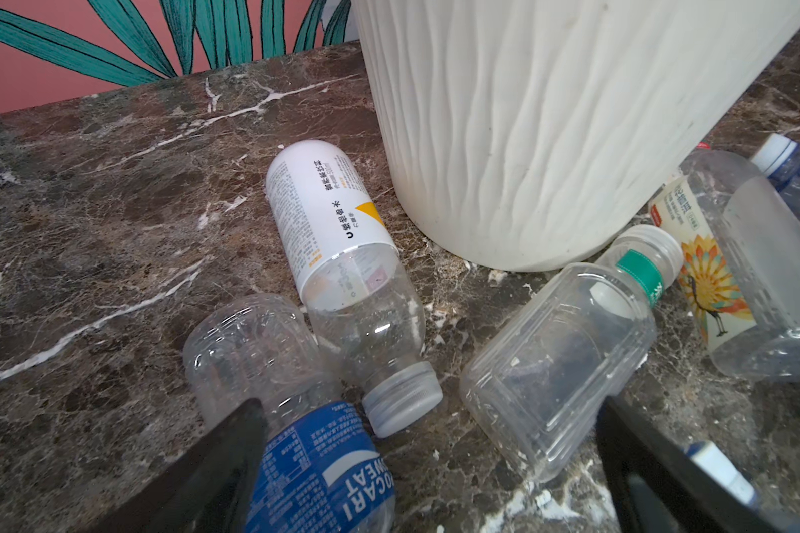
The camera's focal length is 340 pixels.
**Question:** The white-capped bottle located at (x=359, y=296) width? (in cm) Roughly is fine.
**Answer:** 6 centimeters

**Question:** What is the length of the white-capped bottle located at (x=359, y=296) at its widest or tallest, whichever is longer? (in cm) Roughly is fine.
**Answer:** 18 centimeters

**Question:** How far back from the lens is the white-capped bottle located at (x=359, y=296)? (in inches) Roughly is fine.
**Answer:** 7 inches

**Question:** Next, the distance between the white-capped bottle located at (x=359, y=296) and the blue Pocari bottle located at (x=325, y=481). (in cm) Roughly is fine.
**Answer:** 8 centimeters

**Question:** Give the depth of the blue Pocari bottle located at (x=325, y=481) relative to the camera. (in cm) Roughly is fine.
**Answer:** 14 centimeters

